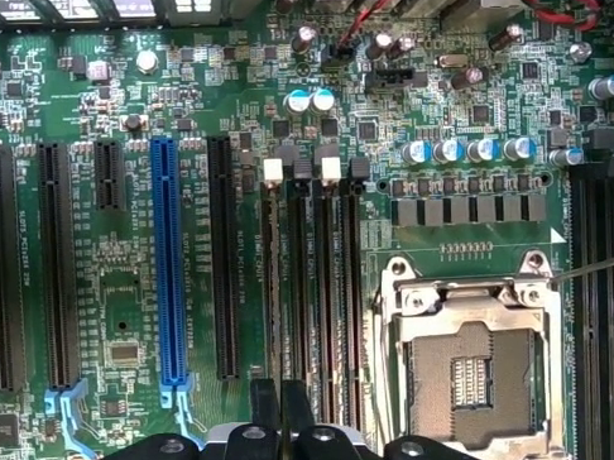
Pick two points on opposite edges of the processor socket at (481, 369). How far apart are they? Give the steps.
True span ≈ 7.7 cm
Edge pixels: (374, 374), (562, 366)
Span in pixels = √((562 − 374)² + (374 − 366)²) = 188 px
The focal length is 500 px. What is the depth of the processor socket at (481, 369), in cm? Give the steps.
Distance from the camera = focal length × true span ÷ span in pixels = 500 × 7.7 ÷ 188 = 20.5 cm
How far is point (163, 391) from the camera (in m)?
0.177
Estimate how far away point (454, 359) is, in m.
0.194
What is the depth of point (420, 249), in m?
0.195
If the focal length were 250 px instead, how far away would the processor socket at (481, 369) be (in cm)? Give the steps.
Distance from the camera = focal length × true span ÷ span in pixels = 250 × 7.7 ÷ 188 = 10.2 cm
